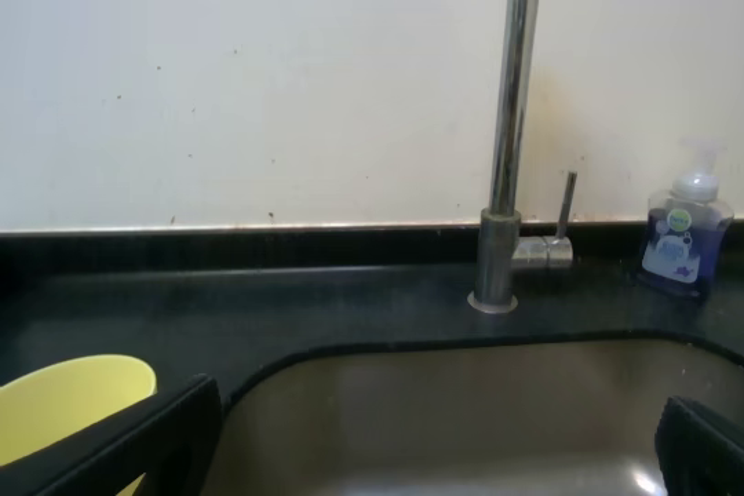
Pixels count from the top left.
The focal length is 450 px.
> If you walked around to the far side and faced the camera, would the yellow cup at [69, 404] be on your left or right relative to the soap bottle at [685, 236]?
right
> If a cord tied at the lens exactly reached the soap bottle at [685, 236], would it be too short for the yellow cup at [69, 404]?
no
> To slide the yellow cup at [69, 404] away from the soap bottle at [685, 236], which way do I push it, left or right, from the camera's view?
left
